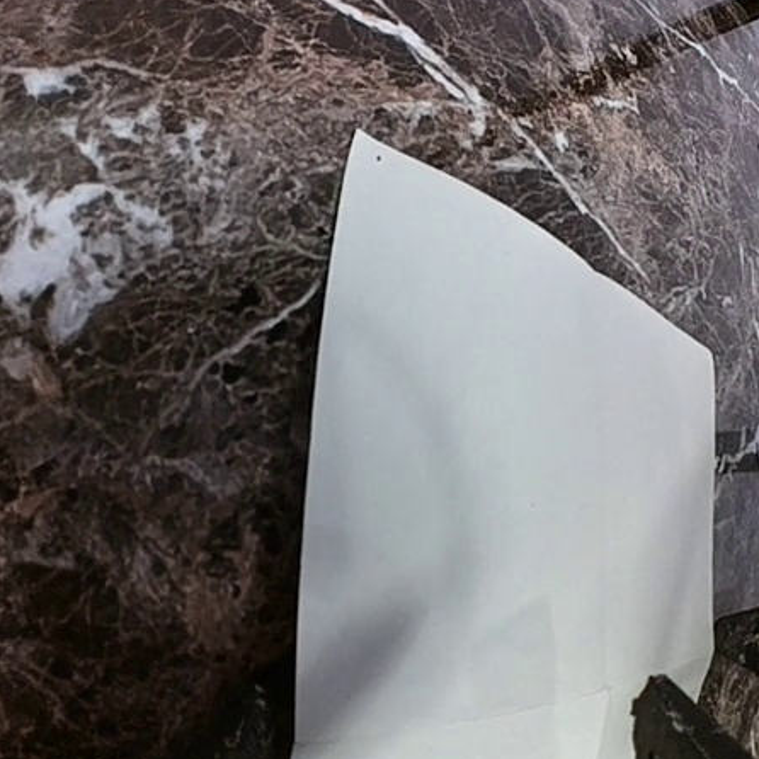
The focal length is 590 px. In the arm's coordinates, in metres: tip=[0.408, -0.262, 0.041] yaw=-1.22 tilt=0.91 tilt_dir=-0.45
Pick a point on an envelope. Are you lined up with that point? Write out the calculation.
Envelope: at (506, 562)
Spot straight below the gripper: (373, 681)
Error right in the picture ≈ 0.040 m
Error up in the picture ≈ 0.023 m
Picture right, in the arm's axes = (cos(yaw), sin(yaw)) = (cos(-1.22), sin(-1.22)) = (0.344, -0.939)
Picture up, in the arm's axes = (-sin(yaw), cos(yaw)) = (0.939, 0.344)
Move = error right × picture right + error up × picture up = 0.040 × (0.344, -0.939) + 0.023 × (0.939, 0.344) = (0.035, -0.030) m
Target = tip + move = (0.408, -0.262) + (0.035, -0.030) = (0.443, -0.292) m
Distance to move = √(0.035² + (-0.030)²) = 0.046 m
Lined up (within 0.02 m)? 0.046 ≥ 0.02, so no
